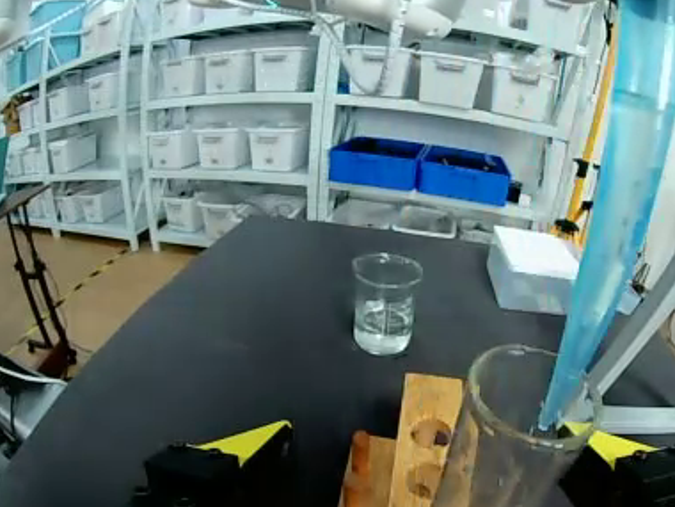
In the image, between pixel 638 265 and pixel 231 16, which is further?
pixel 638 265

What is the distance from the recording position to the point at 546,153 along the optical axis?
6.184 ft

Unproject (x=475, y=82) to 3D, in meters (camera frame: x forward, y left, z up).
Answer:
(1.397, -0.535, 0.739)

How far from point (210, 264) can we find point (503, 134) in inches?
77.71

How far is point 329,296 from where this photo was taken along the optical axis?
1.504ft

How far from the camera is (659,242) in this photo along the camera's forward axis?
1.898m

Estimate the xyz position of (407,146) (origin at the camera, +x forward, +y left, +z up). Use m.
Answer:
(2.126, -0.389, 0.633)

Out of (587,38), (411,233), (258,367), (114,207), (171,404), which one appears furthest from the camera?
(114,207)

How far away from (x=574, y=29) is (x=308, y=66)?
1283mm

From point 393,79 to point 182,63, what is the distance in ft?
4.036

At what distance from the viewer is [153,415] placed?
0.282 metres

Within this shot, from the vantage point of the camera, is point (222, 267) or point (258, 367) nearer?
point (258, 367)

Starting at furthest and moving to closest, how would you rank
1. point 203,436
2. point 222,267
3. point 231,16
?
1. point 231,16
2. point 222,267
3. point 203,436

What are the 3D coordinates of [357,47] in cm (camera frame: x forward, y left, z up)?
(147.1, -3.8, 90.1)

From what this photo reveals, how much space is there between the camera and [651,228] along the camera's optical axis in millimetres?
1886

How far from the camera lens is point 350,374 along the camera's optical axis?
1.101 feet

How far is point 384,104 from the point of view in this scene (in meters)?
1.594

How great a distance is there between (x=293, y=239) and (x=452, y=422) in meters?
0.468

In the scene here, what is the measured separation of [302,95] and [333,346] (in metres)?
1.595

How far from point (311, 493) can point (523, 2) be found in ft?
6.272

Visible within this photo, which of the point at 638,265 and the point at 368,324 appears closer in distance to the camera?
the point at 368,324

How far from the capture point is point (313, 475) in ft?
0.777

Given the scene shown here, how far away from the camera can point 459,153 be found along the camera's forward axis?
6.707 feet
